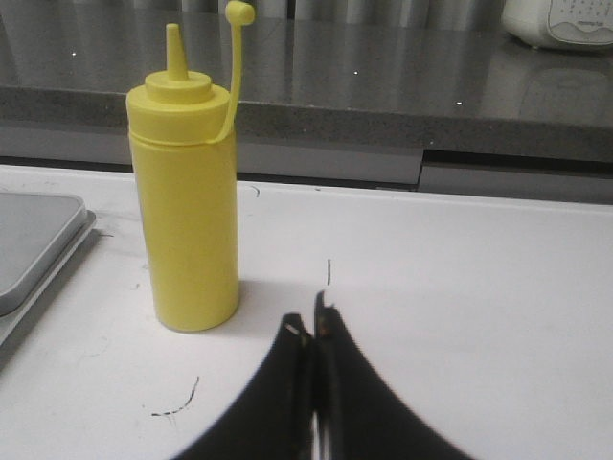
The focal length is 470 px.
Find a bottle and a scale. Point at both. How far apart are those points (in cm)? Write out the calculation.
Bottle: pixel (182, 114), depth ≈ 25.6 cm
Scale: pixel (43, 227), depth ≈ 37.7 cm
Gap in the image plane ≈ 15.4 cm
Depth gap = 37.7 − 25.6 = 12.1 cm
Total distance = √(gap in the image plane² + depth gap²) = √(15.4² + 12.1²) = 19.6 cm
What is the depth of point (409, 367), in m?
0.319
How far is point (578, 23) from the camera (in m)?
0.805
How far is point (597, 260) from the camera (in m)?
0.445
